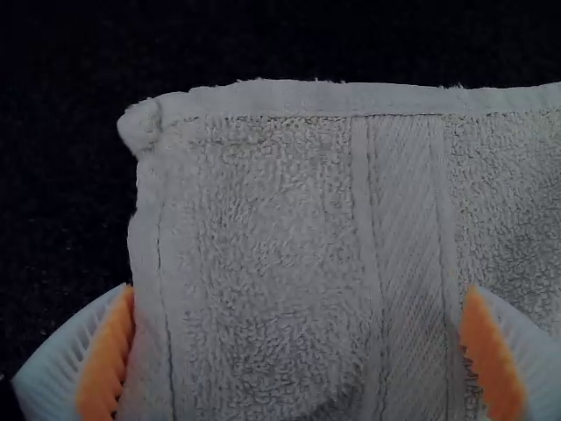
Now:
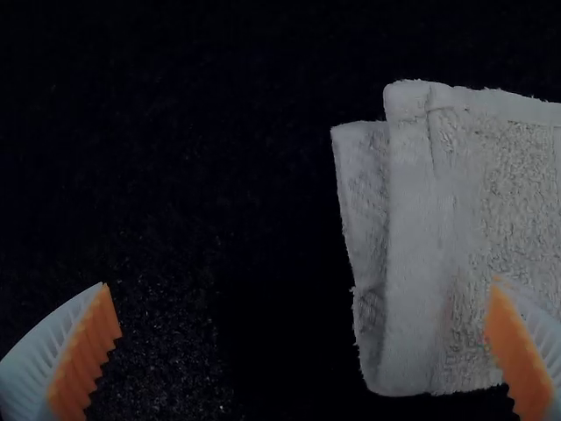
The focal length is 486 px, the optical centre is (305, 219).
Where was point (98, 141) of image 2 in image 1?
out of view
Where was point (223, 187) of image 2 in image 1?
out of view
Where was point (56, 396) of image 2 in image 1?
on the gripper
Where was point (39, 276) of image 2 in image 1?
out of view
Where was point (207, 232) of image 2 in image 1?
out of view
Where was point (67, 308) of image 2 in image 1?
on the gripper
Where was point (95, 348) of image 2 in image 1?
on the gripper
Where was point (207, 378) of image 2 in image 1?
out of view
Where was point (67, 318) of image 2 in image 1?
on the gripper
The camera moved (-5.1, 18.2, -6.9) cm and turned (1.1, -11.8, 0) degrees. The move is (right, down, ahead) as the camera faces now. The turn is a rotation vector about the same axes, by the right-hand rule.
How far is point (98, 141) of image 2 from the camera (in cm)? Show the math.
In image 1: out of view, so can't triangulate
Estimated depth ≈ 17.6 cm
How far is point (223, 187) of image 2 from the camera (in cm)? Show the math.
In image 1: out of view, so can't triangulate
Estimated depth ≈ 16.9 cm
